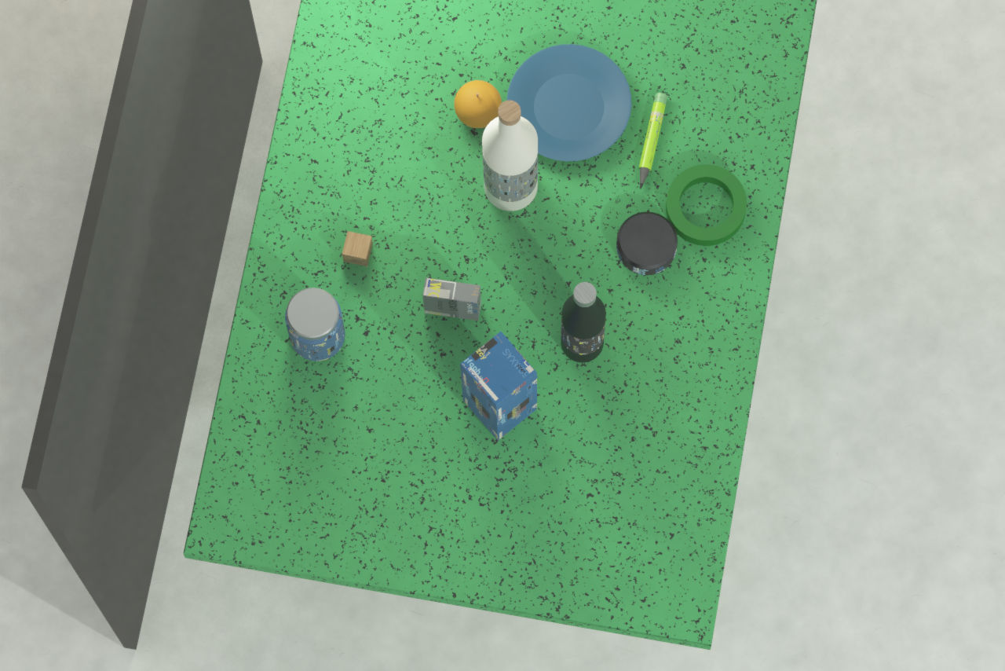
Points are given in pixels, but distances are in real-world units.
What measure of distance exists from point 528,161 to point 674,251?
264mm

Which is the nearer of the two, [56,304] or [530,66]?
[530,66]

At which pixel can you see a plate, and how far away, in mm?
(572, 100), 4554 mm

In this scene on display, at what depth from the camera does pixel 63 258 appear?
5.33m

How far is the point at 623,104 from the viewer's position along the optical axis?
4.54 m

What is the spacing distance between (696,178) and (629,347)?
0.855ft

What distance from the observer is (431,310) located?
175.33 inches

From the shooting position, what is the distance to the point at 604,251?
449.4 centimetres

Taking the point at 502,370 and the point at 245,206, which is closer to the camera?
the point at 502,370

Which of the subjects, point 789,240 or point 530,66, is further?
point 789,240

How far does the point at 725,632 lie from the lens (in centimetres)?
513.7

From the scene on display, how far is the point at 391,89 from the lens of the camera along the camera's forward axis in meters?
4.57

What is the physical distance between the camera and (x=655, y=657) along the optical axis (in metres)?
5.13

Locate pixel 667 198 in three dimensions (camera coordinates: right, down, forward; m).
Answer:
(0.232, -0.193, 4.490)

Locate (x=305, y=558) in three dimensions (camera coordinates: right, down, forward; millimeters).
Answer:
(-270, 305, 4372)

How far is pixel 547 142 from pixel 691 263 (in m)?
0.27

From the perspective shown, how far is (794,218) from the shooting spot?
5.34 m

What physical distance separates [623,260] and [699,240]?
0.361 feet

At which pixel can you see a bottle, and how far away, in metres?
(510, 159), 4.322 metres
